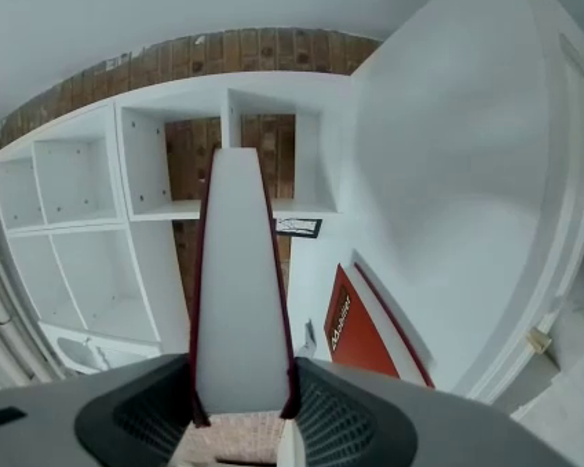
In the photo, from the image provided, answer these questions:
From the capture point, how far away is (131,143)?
1.290 ft

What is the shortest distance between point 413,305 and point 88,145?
39.63 inches

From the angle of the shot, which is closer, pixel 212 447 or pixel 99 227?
pixel 99 227

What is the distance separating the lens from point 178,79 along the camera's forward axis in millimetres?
587

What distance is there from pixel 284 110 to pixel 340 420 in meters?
0.656

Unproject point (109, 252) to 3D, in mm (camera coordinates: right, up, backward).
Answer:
(-732, -60, -646)

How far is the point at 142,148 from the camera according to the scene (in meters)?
0.442

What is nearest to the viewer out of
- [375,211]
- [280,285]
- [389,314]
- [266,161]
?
[280,285]

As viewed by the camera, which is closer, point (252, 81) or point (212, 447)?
point (252, 81)

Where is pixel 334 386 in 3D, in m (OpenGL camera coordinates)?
(0.019, -0.058, -0.069)

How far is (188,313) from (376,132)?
3.114 feet

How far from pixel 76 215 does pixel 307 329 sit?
0.906 metres

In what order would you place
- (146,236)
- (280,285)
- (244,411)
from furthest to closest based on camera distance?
(146,236)
(280,285)
(244,411)

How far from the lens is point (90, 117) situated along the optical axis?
0.344m

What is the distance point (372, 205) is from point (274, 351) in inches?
11.82

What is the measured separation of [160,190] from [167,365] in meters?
0.614

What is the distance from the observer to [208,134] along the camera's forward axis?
2.149 ft

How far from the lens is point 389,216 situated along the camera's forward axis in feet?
0.954

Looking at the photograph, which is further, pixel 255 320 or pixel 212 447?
pixel 212 447

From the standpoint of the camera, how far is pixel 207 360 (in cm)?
8.5

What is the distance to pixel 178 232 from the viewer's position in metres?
0.739

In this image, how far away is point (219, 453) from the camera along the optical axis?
4.736 ft

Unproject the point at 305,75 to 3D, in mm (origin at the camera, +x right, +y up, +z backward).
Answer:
(37, 316, -379)
